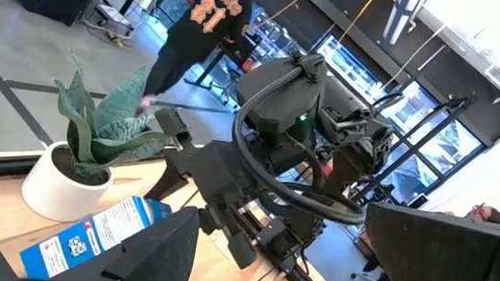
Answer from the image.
- Is the separation between the potted plant and the tool tip below 80 cm?
- Yes.
- Is the separation between the box located at 104,229 and the tool tip below 10 cm?
- No.
